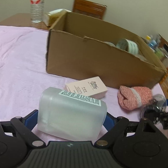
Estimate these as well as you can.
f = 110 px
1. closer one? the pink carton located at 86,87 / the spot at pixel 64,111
the spot at pixel 64,111
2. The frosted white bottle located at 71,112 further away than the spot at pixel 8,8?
no
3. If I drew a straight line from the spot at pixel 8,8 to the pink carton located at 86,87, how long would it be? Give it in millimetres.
1680 millimetres
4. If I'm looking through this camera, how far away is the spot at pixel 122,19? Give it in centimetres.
118.0 centimetres
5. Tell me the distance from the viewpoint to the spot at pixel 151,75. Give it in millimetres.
232 millimetres
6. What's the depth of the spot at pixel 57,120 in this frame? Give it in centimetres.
11.4 centimetres
